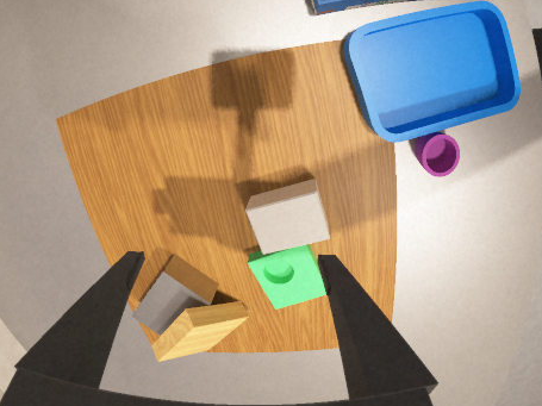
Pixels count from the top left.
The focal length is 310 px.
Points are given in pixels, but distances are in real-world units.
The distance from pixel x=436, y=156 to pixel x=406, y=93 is 61 mm.
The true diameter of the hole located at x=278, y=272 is 30 mm.
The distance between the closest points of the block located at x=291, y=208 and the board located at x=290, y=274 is 7 mm.
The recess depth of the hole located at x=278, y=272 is 12 mm.
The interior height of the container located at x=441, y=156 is 17 mm.
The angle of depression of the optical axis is 66 degrees.
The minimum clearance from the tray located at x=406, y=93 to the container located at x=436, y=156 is 5 mm.
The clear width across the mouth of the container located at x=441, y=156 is 29 mm.
